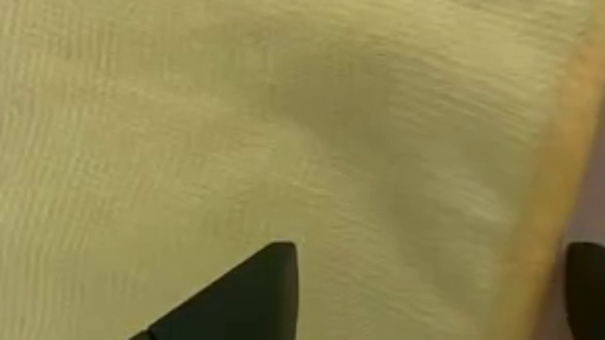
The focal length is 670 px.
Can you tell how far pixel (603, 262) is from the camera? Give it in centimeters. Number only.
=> 9.4
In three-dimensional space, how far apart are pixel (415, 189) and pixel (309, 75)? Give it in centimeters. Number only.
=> 2.6
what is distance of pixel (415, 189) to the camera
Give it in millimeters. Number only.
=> 108
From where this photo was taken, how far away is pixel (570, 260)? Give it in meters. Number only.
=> 0.101
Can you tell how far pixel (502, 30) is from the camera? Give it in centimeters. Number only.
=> 10.0
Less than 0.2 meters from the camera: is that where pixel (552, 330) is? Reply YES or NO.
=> YES
